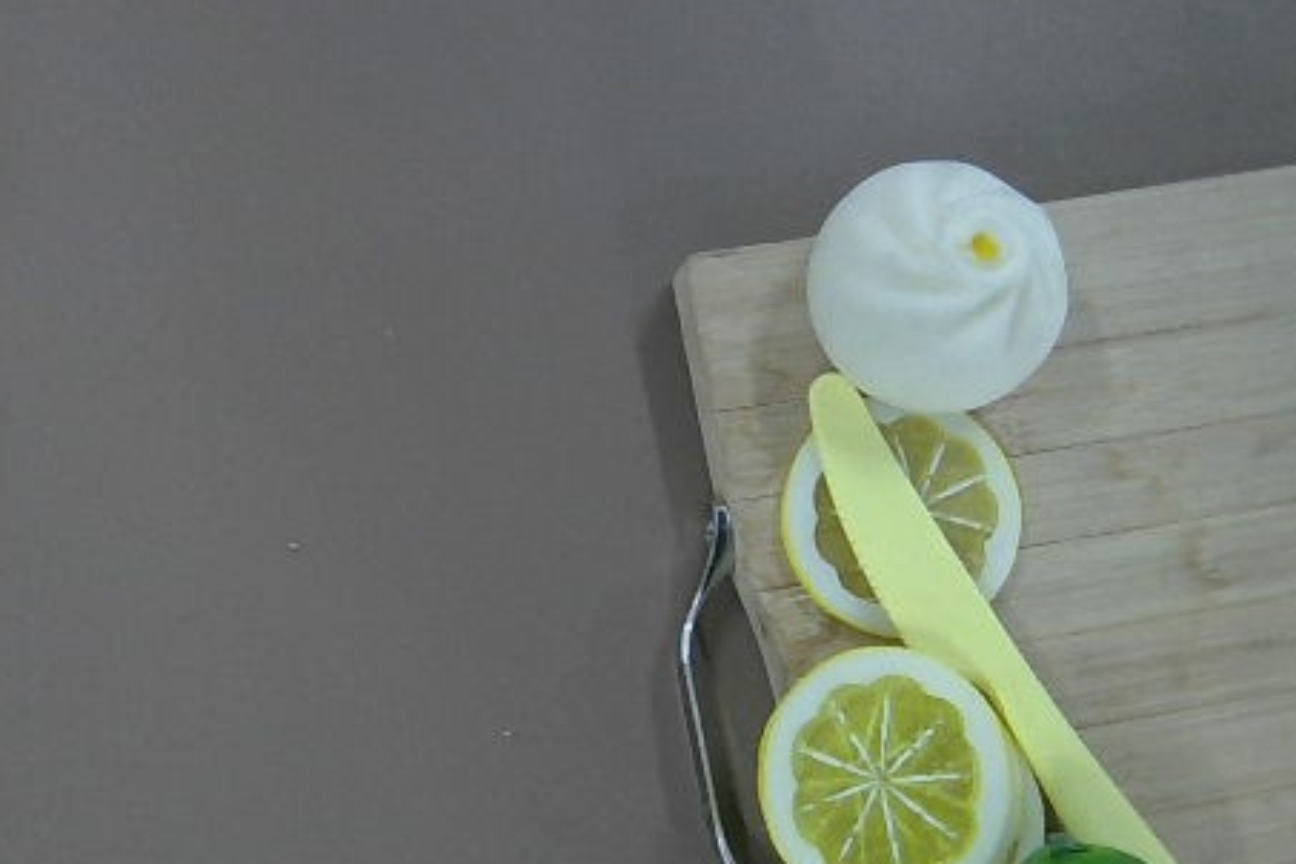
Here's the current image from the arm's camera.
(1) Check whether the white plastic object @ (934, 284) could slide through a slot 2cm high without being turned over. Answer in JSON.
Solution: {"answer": false}
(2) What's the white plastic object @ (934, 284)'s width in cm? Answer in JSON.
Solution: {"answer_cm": 5.6}
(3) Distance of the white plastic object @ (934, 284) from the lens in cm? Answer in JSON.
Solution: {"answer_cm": 29.4}
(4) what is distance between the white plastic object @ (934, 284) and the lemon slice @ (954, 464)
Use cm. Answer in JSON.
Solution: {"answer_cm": 5.0}
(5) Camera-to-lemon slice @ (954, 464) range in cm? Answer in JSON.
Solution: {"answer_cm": 32.2}
